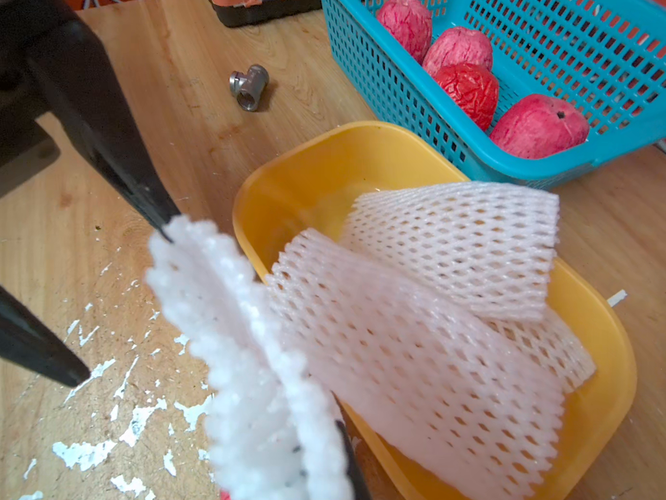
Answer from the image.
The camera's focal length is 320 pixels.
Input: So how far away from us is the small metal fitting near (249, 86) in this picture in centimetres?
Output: 32.6 cm
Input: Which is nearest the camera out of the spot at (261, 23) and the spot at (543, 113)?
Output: the spot at (543, 113)
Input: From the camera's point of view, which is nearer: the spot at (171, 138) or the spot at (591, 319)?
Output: the spot at (591, 319)
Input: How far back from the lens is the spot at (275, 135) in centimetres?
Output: 31.5 cm
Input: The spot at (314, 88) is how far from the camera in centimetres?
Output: 35.1 cm
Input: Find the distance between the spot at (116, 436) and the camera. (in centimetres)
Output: 18.8 cm
